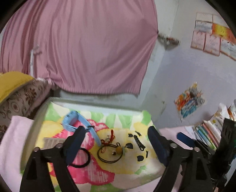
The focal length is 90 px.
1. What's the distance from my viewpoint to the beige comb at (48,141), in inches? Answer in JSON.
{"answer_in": 4.5}
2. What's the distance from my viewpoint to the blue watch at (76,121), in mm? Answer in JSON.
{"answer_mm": 235}
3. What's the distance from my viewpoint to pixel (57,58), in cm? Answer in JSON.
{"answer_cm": 80.9}
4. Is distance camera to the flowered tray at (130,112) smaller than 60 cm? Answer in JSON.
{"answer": true}
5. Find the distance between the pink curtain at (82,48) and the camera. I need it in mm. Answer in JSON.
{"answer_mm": 845}
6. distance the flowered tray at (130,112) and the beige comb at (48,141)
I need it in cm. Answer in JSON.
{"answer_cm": 28.1}
